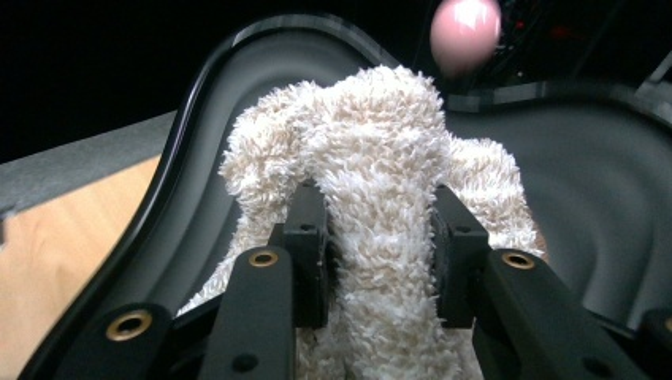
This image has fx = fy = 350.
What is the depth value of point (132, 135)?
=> The camera is 123.4 centimeters from point (132, 135).
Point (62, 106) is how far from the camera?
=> 102.4 centimeters from the camera.
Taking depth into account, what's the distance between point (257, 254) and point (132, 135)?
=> ~138.0 centimeters
